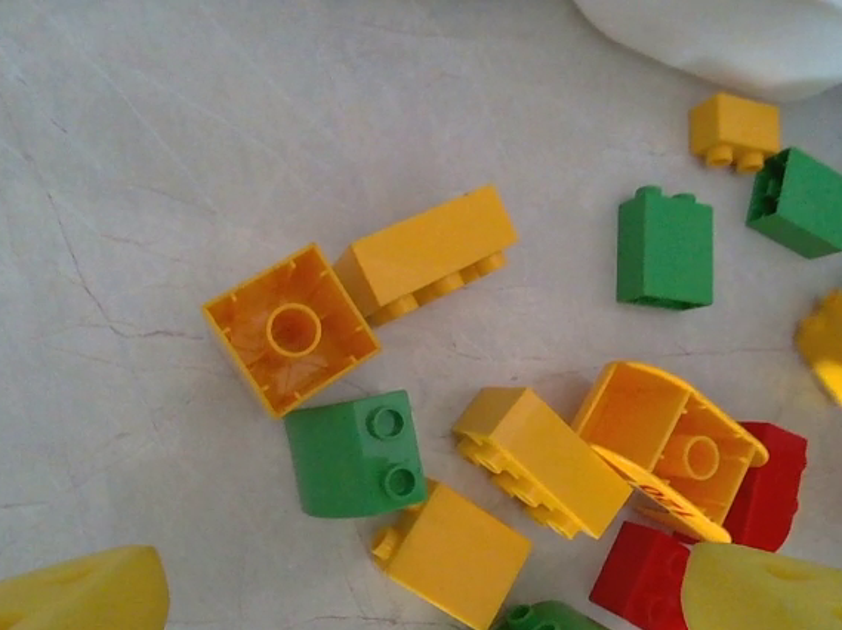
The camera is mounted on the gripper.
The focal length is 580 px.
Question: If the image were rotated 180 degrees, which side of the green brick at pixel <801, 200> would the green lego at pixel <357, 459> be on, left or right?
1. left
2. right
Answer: 2

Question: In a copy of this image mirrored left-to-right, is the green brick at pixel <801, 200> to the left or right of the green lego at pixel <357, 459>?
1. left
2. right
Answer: 1

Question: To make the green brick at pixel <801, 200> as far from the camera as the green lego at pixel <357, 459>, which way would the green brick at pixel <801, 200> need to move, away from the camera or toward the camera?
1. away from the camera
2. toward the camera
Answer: 2

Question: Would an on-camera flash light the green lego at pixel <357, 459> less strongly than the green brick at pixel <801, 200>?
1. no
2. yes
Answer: 1

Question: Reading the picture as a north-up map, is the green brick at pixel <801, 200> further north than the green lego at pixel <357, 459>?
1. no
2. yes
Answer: 2

